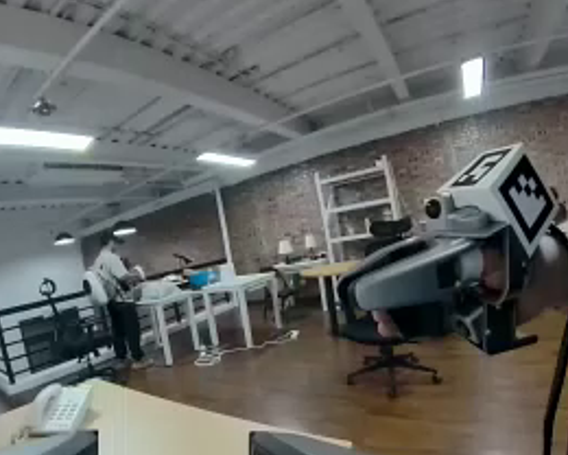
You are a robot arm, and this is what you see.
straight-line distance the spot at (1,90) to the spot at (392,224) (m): 3.52
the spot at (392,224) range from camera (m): 2.84
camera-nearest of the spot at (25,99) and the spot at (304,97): spot at (25,99)
